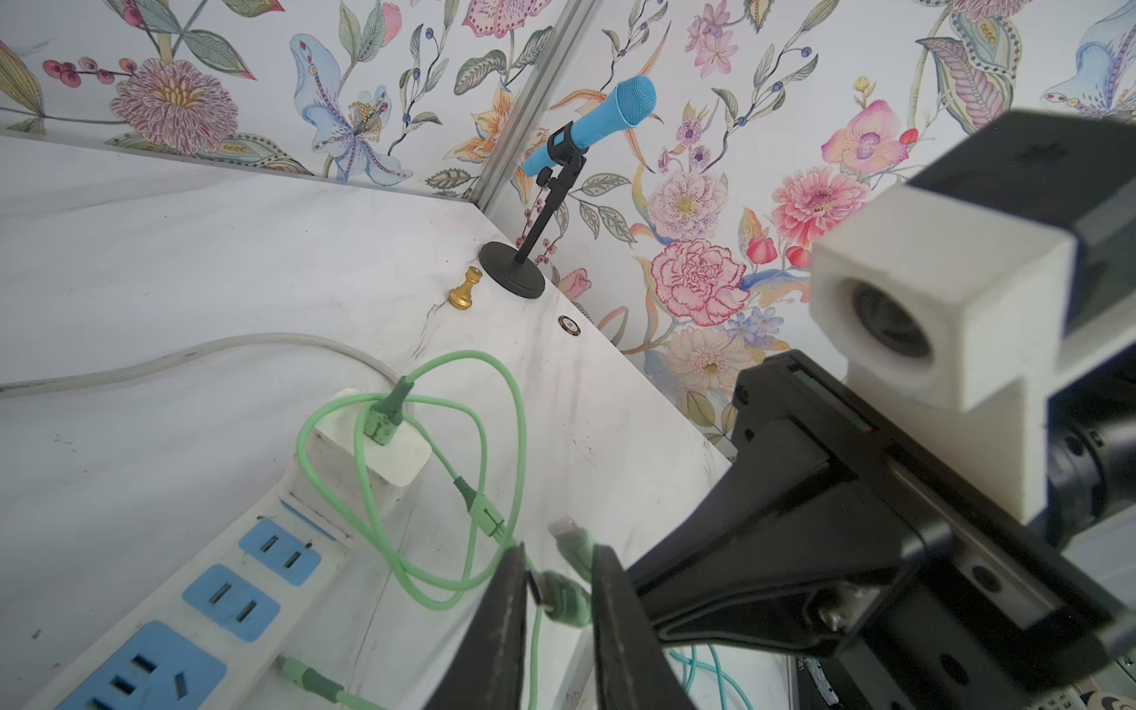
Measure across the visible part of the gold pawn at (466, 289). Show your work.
Actual span ≈ 4.9 cm
Endpoints: (454, 306), (481, 272)
Apparent span = √((481 − 454)² + (306 − 272)²) = 43 px
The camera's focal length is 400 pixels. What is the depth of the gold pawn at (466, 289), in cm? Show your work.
Depth = focal length × actual span / apparent span = 400 × 4.9 / 43 = 45.6 cm
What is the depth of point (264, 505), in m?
0.19
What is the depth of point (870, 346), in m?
0.08
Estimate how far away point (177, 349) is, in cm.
24.6
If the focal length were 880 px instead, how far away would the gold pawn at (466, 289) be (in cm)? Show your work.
Depth = focal length × actual span / apparent span = 880 × 4.9 / 43 = 100.3 cm
